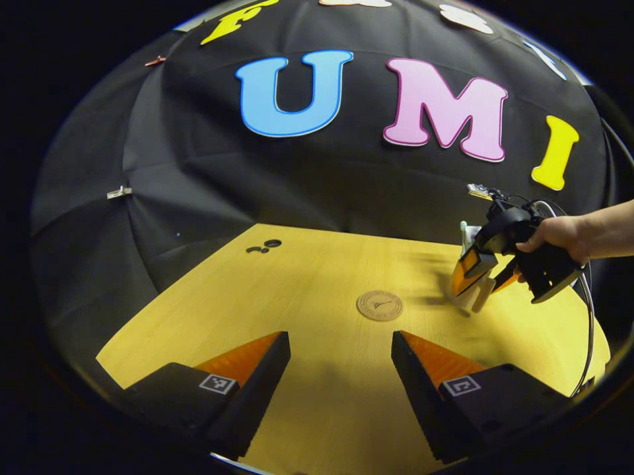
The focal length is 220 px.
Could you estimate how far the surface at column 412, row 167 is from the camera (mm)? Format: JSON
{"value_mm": 495}
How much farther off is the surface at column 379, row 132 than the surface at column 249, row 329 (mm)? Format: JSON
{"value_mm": 156}
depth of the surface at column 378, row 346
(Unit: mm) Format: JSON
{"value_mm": 270}
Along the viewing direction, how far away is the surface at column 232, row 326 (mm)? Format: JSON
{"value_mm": 305}
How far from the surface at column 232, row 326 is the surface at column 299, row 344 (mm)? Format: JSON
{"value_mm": 120}
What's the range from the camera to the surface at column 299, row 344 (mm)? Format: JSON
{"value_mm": 279}
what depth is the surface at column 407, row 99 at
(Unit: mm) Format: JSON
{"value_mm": 387}
